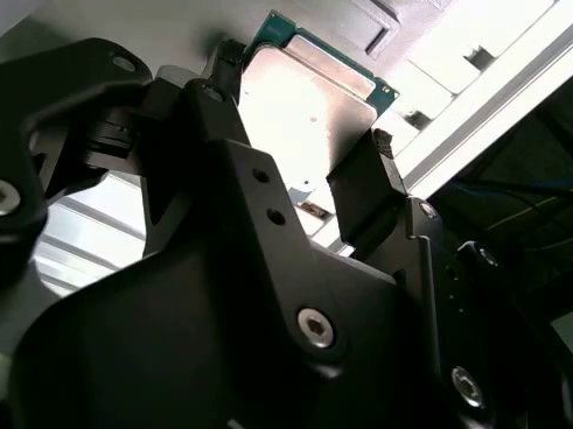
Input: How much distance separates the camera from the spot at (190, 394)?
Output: 6.0 centimetres
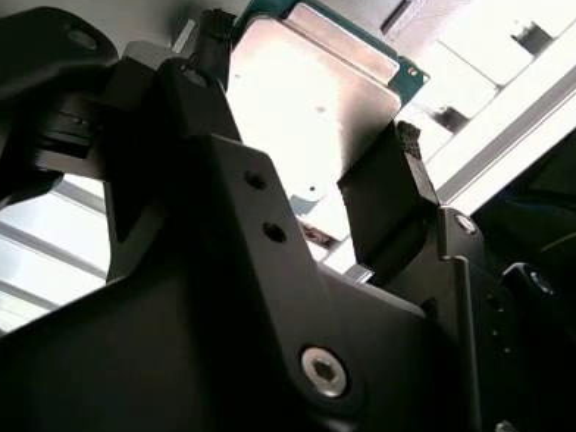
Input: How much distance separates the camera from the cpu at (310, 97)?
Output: 15.8 centimetres
